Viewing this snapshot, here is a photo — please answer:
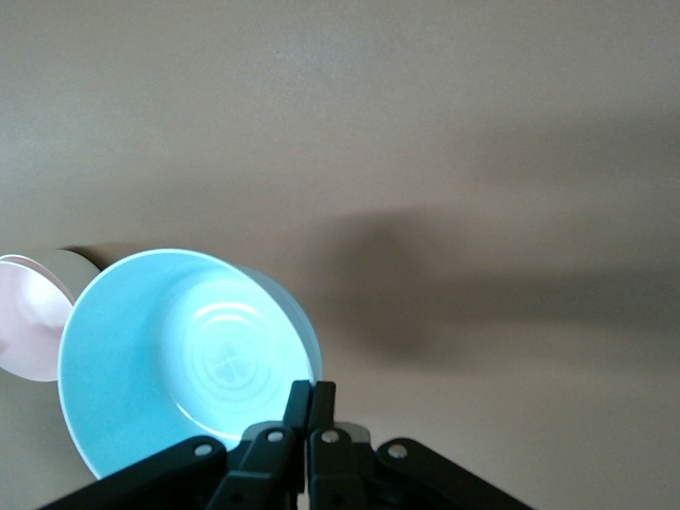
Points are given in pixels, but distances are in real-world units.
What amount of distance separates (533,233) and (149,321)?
8.73 inches

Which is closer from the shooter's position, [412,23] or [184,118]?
[412,23]

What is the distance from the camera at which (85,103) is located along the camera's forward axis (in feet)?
1.060

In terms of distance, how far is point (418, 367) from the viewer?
31.1cm

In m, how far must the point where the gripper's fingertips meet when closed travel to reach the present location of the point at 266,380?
0.047

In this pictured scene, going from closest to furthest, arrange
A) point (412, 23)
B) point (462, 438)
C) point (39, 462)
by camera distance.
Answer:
point (412, 23) < point (462, 438) < point (39, 462)

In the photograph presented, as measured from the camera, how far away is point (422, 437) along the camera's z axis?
33.3 centimetres

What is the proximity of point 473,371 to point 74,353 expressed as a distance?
0.246 m

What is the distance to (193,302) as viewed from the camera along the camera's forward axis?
0.202m

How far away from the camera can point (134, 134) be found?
0.319 meters

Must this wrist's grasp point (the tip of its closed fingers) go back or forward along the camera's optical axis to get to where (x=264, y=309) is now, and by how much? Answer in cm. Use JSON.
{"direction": "forward", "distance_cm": 3.5}

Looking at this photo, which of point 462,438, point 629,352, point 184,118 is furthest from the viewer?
point 462,438

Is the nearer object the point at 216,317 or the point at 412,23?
the point at 216,317

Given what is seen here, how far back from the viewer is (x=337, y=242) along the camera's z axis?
0.970 ft

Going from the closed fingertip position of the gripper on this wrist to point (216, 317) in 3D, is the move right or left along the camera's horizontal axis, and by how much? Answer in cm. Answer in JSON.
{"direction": "left", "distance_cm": 5.2}

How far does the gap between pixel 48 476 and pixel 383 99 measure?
64.4cm

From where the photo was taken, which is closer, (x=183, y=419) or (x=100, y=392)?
(x=100, y=392)

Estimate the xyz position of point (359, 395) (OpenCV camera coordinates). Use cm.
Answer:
(1.4, 11.5, 33.9)

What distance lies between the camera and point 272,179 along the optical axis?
0.294 m

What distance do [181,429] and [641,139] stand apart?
280 mm

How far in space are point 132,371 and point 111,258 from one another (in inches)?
8.60

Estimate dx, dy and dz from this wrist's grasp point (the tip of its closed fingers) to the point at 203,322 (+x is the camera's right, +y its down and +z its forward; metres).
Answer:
(-0.058, -0.027, 0.040)

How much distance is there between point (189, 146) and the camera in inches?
12.08

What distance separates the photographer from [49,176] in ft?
1.192

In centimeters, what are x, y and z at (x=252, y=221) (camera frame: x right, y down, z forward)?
(-6.9, -2.7, 31.2)

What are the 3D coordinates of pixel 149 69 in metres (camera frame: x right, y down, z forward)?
(-0.140, -0.135, 0.295)

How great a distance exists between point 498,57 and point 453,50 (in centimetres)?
2.5
